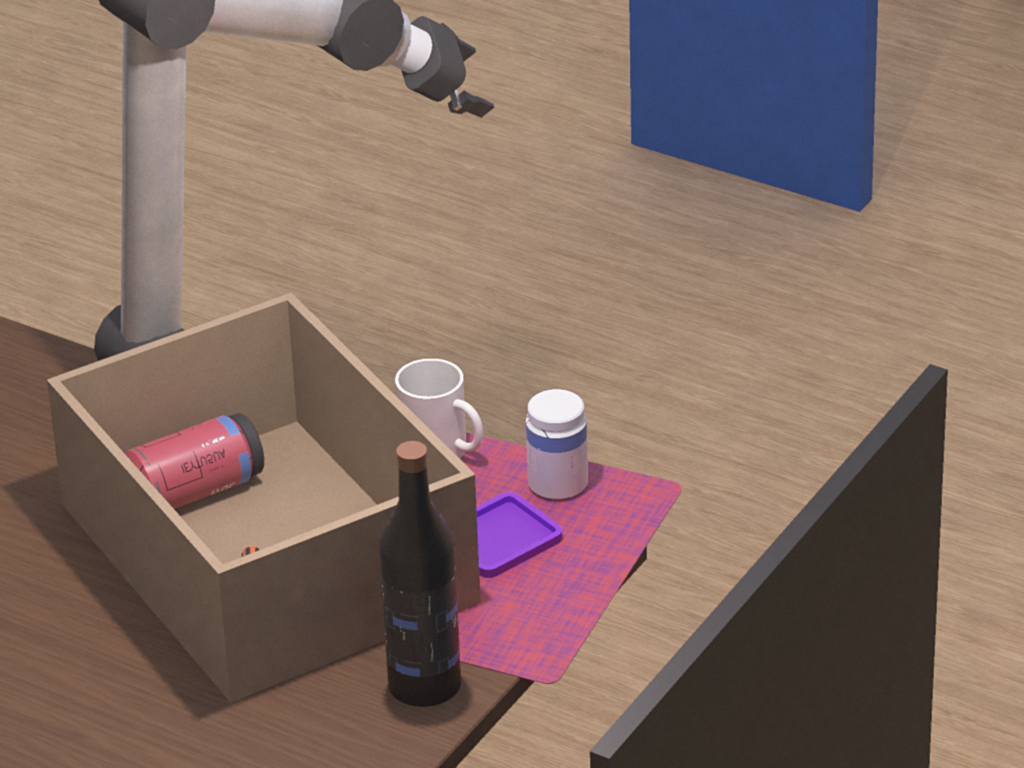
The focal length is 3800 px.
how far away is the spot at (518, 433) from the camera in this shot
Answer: Roughly 5.6 meters from the viewpoint.
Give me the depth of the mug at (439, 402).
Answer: Estimated at 4.2 meters.
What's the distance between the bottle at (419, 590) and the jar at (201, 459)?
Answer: I'd say 0.4 meters.
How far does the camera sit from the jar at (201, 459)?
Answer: The depth is 4.1 meters.
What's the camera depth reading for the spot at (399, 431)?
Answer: Maybe 4.0 meters.
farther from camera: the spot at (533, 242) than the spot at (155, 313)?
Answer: Yes
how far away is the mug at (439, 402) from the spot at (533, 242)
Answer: My estimate is 1.8 meters.
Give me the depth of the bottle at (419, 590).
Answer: It's about 3.8 meters away.
